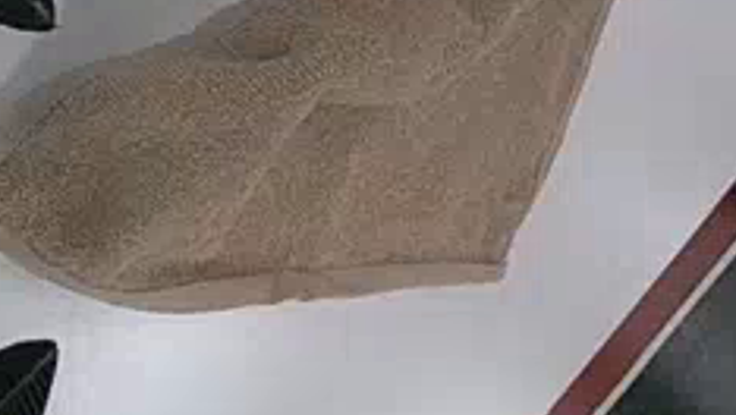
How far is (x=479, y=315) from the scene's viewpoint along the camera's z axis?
446mm

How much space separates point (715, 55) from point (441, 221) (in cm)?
23.8

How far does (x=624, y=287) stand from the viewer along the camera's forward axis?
54.7 centimetres

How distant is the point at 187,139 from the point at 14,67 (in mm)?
62

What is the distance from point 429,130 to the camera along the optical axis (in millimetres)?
336

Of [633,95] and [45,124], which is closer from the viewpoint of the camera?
[45,124]

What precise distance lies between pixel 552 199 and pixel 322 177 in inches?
7.24

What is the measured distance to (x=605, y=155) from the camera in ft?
1.454

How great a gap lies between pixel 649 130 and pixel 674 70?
41mm

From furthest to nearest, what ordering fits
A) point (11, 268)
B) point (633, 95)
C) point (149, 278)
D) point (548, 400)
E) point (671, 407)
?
point (671, 407) > point (548, 400) > point (633, 95) > point (149, 278) > point (11, 268)

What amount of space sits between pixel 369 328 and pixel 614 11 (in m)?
0.221

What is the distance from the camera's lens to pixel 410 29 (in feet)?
0.885

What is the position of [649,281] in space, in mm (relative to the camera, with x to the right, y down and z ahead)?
(224, 59, 567)

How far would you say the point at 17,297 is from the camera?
0.827 ft

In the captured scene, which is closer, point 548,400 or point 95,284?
point 95,284

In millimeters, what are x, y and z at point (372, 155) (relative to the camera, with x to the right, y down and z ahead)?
(1, -24, 321)

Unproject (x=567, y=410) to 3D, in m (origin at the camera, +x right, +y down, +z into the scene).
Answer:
(0.777, 0.795, 2.770)

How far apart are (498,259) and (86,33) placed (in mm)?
275

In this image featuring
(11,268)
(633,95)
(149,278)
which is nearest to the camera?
(11,268)

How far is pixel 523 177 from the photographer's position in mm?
396

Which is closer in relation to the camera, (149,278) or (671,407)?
(149,278)

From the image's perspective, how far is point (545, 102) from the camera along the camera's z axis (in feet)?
1.228

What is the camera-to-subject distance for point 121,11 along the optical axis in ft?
0.759
